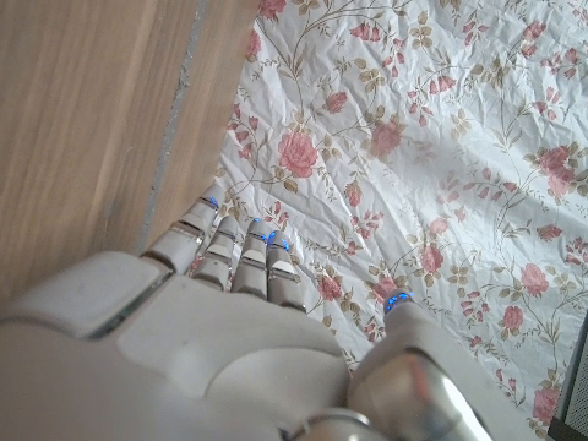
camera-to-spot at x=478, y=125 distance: 57.1 cm
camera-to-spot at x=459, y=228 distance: 57.5 cm
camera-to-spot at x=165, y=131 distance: 24.0 cm
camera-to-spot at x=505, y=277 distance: 58.2 cm
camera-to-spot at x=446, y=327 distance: 57.9 cm
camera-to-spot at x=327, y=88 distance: 53.3 cm
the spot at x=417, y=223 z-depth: 55.8 cm
